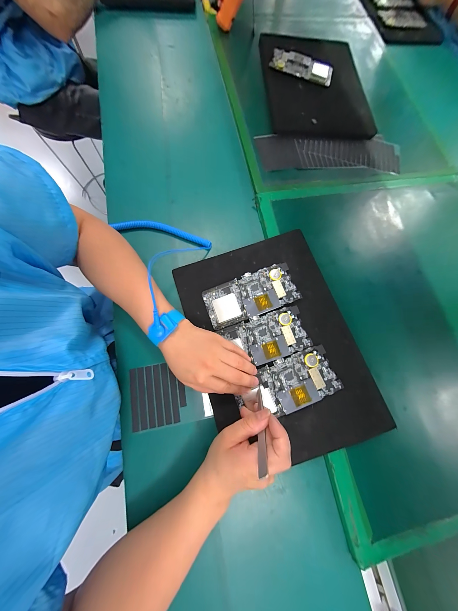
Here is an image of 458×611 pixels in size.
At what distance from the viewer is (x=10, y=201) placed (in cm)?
19.2

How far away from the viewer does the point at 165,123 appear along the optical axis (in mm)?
529

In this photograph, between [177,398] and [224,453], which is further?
[177,398]

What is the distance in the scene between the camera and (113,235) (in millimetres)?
301

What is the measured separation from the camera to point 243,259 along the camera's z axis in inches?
13.84

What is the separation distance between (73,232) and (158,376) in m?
0.239

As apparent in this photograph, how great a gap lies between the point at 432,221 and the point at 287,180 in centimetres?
40.4

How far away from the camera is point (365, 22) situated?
0.499m

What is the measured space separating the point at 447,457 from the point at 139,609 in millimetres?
765

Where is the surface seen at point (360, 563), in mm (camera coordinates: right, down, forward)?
(172, 338, 254)

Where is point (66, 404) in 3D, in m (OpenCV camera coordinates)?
(-0.159, 0.097, 0.190)

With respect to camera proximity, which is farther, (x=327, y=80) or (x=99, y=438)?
(x=327, y=80)

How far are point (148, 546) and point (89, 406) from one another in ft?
0.571

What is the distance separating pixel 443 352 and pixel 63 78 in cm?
140.7

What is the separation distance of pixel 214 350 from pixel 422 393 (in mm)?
733

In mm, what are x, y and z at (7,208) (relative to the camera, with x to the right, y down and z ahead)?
(-216, -95, 190)

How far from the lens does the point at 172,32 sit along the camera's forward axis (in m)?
0.497

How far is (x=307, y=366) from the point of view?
0.300m

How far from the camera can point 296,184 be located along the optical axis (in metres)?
0.400

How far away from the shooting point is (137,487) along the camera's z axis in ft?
0.871

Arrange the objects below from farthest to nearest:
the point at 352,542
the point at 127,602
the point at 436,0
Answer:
the point at 436,0 → the point at 352,542 → the point at 127,602

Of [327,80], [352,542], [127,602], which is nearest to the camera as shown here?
[127,602]

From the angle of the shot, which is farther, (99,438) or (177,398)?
(177,398)
